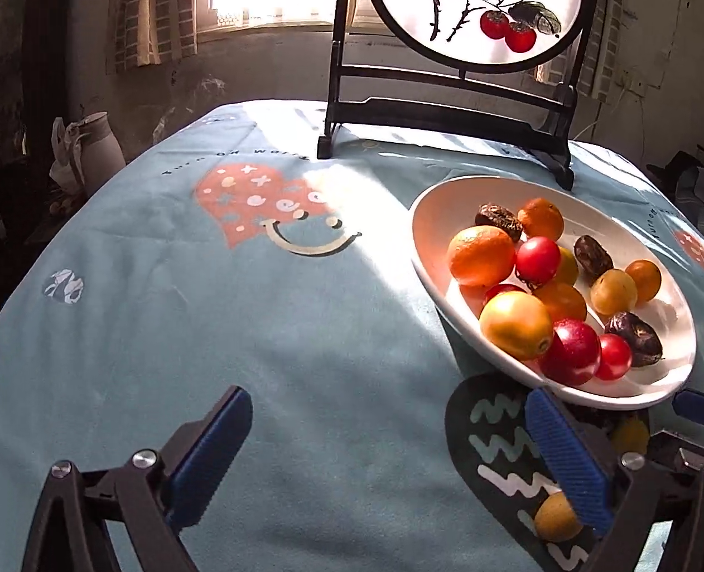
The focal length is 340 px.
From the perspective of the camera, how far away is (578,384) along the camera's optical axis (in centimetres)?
15.0

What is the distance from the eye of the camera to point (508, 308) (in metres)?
0.157

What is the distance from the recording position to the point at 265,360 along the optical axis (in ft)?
0.609

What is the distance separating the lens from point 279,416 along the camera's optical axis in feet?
0.533

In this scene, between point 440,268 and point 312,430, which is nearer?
point 312,430

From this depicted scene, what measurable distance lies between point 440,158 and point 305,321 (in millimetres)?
308

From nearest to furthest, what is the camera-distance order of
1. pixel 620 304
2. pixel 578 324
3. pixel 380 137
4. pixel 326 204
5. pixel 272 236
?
pixel 578 324
pixel 620 304
pixel 272 236
pixel 326 204
pixel 380 137

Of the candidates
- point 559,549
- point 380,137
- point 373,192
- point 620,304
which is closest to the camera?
point 559,549

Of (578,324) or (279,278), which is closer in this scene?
(578,324)

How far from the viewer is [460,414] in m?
0.168

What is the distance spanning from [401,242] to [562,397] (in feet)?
0.577

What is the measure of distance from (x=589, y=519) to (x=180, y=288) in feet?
0.810

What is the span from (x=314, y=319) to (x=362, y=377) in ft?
0.163

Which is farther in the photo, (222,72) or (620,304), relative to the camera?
(222,72)

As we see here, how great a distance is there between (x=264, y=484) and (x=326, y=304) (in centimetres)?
11.8

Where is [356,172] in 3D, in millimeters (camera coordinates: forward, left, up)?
(353, -3, 121)

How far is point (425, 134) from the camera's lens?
1.625 ft

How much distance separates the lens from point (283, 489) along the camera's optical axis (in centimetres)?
13.5

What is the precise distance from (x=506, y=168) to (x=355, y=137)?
21.4 cm

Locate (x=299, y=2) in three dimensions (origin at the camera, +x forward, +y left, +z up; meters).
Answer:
(0.761, 0.184, 0.848)

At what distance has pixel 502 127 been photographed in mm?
430

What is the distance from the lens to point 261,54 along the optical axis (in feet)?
2.850

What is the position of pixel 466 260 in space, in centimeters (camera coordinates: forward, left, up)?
(20.5, -7.1, 1.6)
